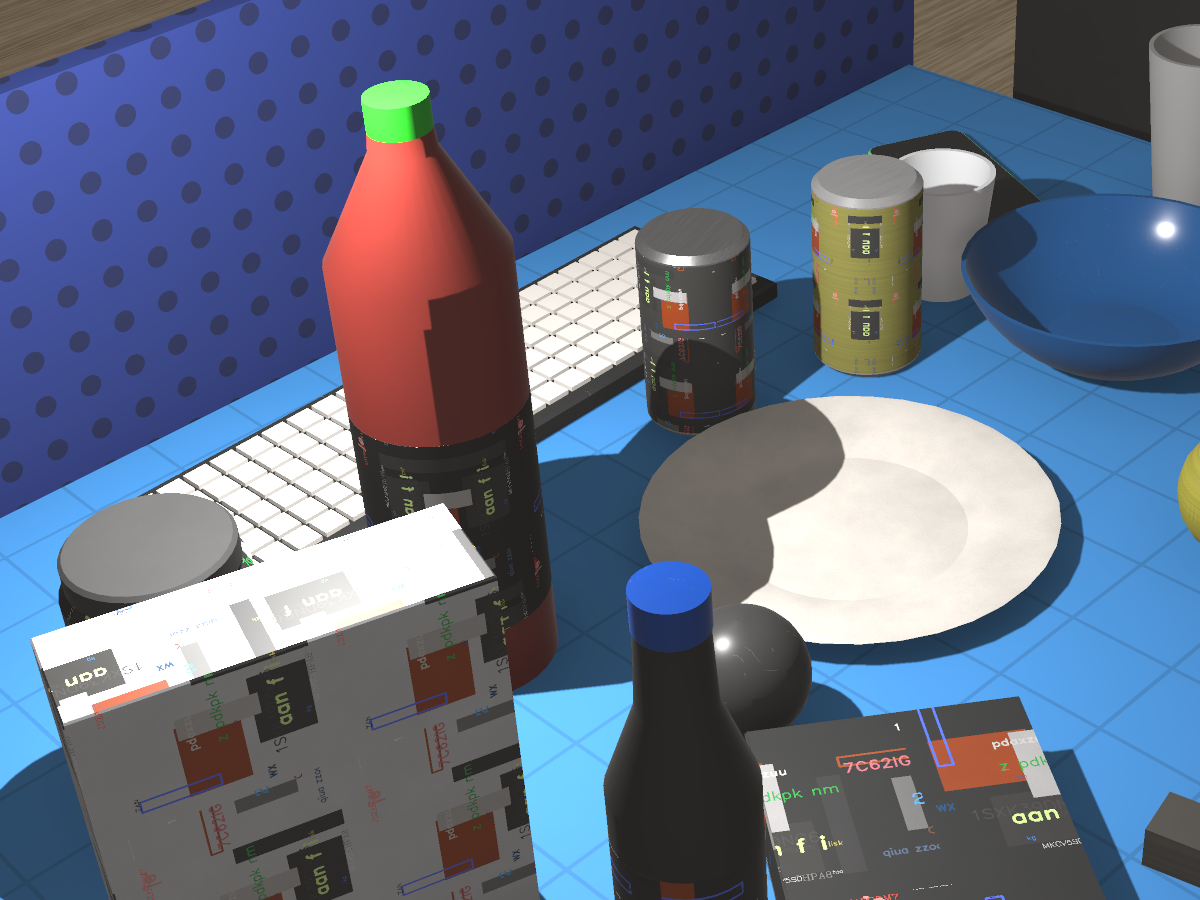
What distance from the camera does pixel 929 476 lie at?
1.136 metres

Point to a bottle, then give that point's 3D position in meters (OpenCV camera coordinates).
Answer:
(681, 757), at (0.029, 0.111, 0.724)

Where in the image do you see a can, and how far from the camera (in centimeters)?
[696, 318], 114.4 centimeters

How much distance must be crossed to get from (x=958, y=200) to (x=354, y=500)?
1.380 ft

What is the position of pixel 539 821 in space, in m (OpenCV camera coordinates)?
(-0.028, 0.174, 0.940)

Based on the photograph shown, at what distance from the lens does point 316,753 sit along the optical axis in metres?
0.786

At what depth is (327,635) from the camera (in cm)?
76.0

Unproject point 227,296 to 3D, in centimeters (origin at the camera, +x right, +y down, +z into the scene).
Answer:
(-22.9, -9.5, 123.9)

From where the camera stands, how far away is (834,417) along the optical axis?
3.866 feet

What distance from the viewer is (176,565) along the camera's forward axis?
88.5 centimetres

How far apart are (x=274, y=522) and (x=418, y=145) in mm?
321

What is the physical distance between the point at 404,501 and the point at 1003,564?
12.71 inches

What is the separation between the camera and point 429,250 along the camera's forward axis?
882 millimetres

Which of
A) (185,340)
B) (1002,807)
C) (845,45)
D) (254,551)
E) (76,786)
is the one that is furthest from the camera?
(845,45)

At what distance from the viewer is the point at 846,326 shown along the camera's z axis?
1.214 meters

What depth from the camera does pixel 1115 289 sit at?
128.4cm

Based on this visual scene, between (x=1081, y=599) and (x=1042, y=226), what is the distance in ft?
1.092

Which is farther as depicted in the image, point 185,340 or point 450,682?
point 185,340
